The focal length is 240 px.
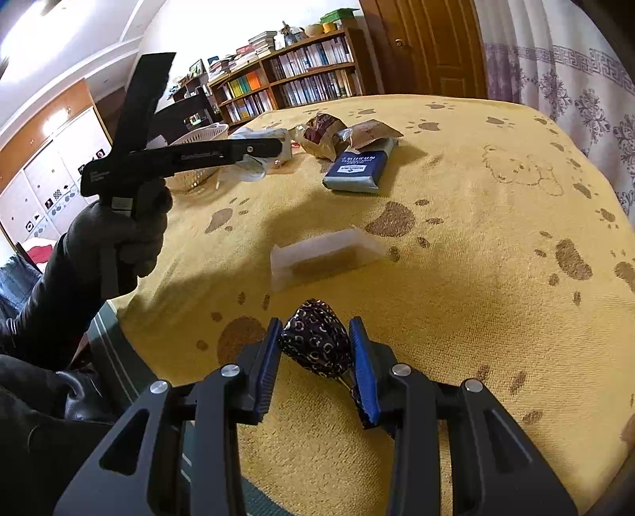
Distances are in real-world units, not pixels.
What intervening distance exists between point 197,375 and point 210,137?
0.473 metres

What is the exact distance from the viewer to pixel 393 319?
0.139m

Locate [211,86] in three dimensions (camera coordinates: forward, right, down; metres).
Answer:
(1.879, -1.074, -1.807)

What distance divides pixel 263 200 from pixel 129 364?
23.7 centimetres

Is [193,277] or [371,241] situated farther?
[193,277]

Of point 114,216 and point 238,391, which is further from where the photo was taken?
point 114,216

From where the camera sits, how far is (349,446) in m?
0.097

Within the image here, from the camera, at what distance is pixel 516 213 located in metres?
0.158

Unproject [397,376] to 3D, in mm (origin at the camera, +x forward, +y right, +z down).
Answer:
(70, 27, 38)

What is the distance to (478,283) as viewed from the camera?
0.135 metres

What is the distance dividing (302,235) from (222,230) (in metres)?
0.108

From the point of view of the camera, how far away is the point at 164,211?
0.178 m

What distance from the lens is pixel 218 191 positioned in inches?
13.63

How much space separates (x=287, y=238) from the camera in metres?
0.220

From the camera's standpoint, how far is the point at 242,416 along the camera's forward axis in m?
0.061

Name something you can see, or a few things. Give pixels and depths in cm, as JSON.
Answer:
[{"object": "dark purple candy", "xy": [317, 343], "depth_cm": 10.2}]

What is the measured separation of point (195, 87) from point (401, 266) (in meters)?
3.339

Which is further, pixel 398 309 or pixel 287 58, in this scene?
pixel 287 58
